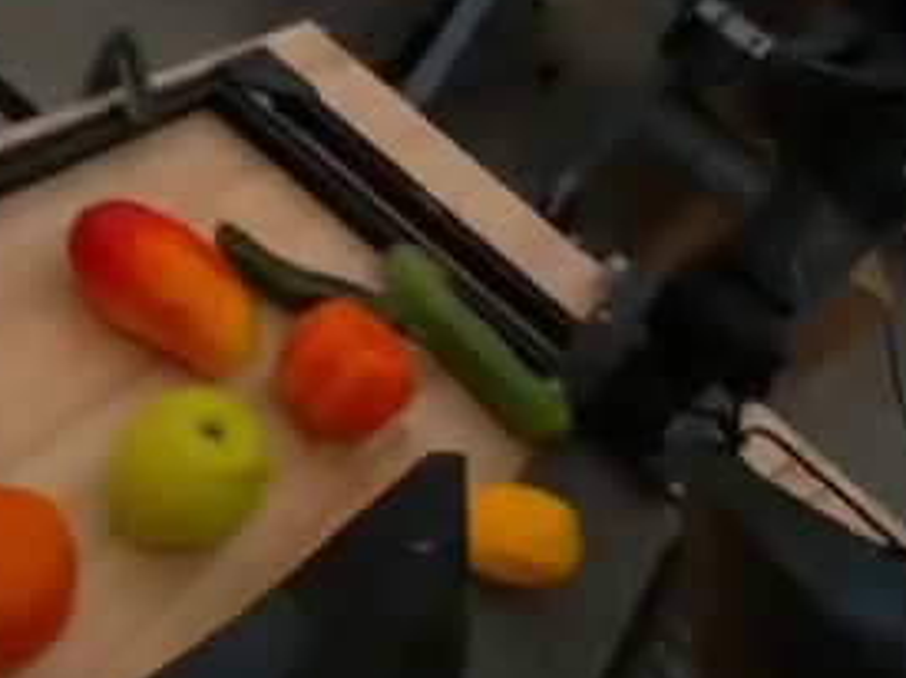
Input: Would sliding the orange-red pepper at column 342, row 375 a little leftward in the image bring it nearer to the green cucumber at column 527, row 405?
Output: no
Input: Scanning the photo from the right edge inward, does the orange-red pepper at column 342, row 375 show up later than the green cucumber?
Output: yes
